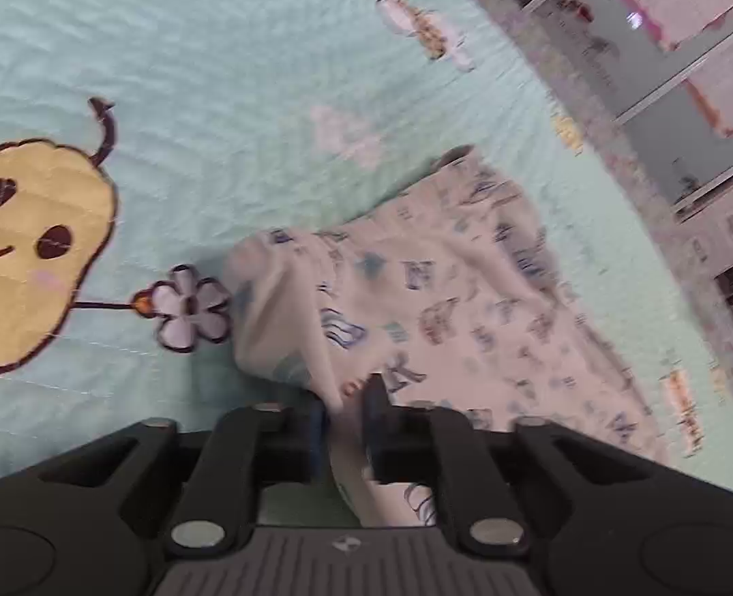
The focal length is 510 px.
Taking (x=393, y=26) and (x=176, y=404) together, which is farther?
(x=393, y=26)

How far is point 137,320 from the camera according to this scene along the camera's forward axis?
0.150 metres

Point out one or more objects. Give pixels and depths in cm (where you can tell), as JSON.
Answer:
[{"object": "printed garment", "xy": [442, 292]}, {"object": "mint quilted bedspread", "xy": [80, 4], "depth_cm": 18.0}]

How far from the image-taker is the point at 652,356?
20.86 inches

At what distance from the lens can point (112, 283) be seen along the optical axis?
5.85 inches

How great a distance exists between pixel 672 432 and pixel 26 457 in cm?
58.4

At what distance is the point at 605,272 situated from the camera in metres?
0.529

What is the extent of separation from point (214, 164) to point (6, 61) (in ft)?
0.331

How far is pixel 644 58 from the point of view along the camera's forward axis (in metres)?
1.896

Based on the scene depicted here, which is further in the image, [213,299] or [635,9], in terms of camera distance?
[635,9]

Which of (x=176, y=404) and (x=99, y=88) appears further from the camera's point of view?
(x=99, y=88)

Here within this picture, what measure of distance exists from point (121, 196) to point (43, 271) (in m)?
0.044

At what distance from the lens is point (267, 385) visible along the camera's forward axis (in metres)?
0.166

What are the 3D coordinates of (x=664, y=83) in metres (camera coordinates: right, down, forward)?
(1.409, -0.970, 1.918)

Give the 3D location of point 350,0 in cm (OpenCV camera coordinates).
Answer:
(-1.2, -25.1, 37.7)

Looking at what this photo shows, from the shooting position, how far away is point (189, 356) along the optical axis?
0.519 feet

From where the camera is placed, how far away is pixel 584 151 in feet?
2.504

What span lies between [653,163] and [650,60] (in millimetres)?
508
